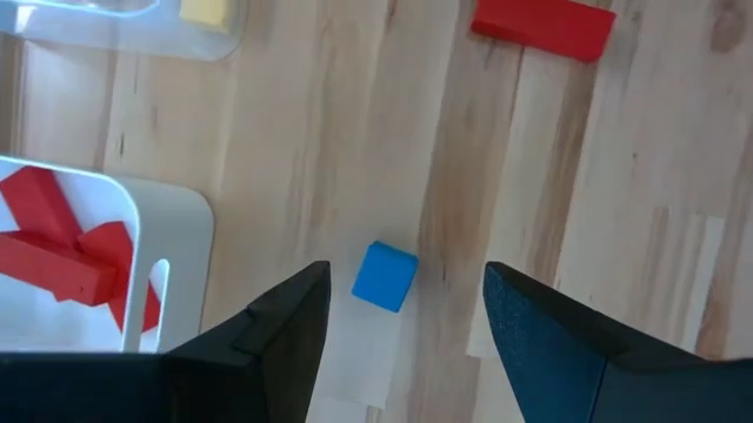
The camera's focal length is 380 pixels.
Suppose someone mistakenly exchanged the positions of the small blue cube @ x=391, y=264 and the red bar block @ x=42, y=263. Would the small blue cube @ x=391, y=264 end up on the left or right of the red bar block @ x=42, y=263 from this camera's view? left
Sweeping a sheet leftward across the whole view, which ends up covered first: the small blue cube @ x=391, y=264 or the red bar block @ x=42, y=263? the small blue cube
